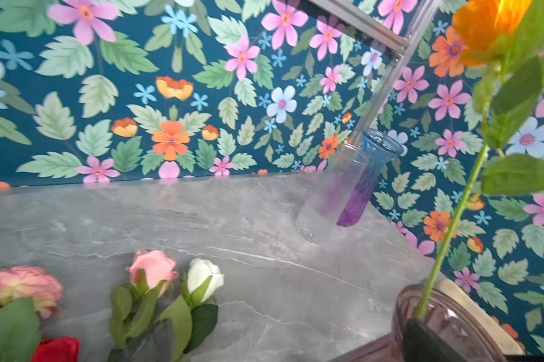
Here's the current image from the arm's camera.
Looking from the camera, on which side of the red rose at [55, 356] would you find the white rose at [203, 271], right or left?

Right

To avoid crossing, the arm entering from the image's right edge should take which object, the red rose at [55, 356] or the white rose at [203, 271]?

The white rose

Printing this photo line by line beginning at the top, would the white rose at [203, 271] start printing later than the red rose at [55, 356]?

No

